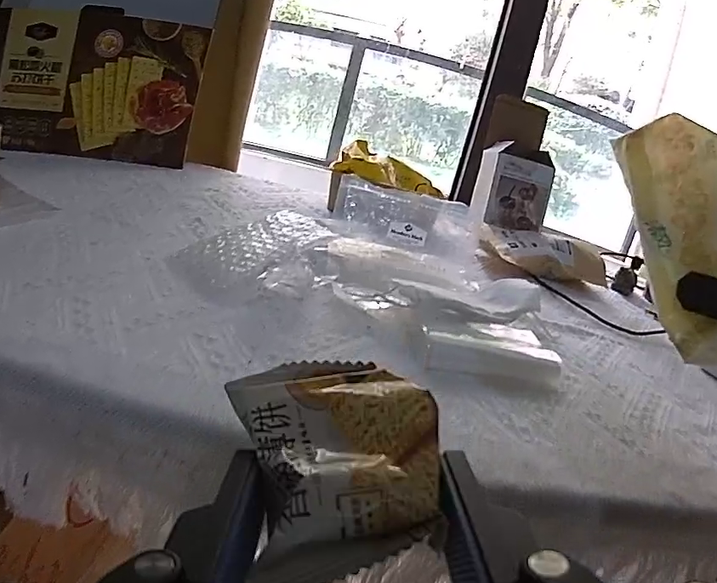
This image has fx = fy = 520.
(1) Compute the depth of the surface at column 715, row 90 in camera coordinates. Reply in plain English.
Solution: 200.1 centimetres or so.
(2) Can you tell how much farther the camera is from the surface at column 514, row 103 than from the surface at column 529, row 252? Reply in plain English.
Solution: Estimated 12.7 centimetres.
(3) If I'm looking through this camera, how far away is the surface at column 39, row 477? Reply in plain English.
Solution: Approximately 26.0 centimetres.
